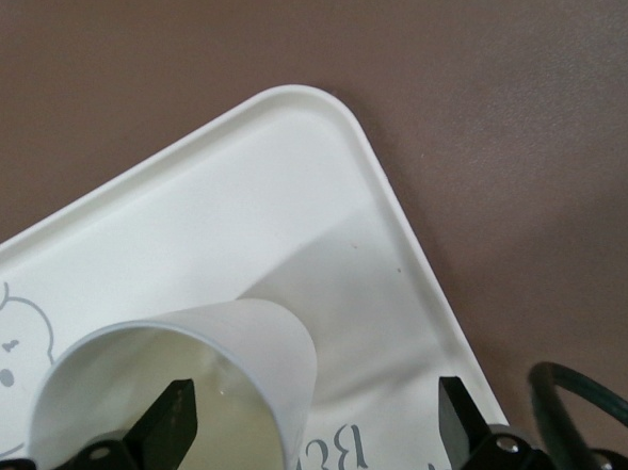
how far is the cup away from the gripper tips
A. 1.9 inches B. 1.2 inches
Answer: A
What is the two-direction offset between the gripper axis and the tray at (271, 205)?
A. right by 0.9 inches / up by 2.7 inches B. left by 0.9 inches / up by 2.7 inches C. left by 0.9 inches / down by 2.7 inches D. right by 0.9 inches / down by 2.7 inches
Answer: B
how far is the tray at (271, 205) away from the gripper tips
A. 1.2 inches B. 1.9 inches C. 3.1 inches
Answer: C
